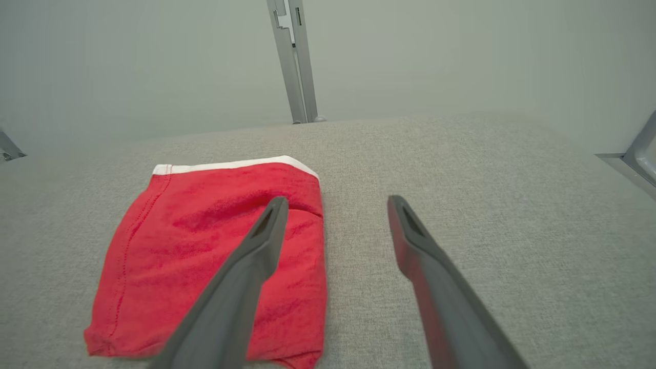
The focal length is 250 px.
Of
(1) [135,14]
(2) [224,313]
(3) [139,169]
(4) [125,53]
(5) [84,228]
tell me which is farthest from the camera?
(4) [125,53]

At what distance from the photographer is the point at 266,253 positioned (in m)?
0.083

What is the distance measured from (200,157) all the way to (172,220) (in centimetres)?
18.3

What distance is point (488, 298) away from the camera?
0.174m

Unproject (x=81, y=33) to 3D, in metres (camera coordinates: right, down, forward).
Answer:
(-0.614, -0.373, 0.592)

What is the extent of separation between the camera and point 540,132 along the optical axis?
0.348 meters

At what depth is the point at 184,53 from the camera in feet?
2.036

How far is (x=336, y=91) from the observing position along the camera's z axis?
0.678m

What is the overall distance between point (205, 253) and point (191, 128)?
684 mm

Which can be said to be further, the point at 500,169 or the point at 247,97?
the point at 247,97

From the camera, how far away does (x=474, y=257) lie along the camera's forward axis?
0.652 ft

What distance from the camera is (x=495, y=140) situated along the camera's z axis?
32.9cm

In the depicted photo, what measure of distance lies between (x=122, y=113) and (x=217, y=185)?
2.479 ft

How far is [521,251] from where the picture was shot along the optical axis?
200 millimetres

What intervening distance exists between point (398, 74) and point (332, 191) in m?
0.505

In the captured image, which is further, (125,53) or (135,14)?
(125,53)

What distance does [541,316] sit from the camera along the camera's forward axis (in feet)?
0.533

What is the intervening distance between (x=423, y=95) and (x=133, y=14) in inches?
28.99

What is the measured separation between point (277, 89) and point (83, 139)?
673 mm

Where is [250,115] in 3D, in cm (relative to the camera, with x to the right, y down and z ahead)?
(-21.9, -19.4, 71.9)

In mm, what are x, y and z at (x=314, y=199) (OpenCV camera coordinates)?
(-11, 14, 219)

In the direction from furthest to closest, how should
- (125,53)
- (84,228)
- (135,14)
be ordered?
(125,53) > (135,14) > (84,228)

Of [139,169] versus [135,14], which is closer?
[139,169]
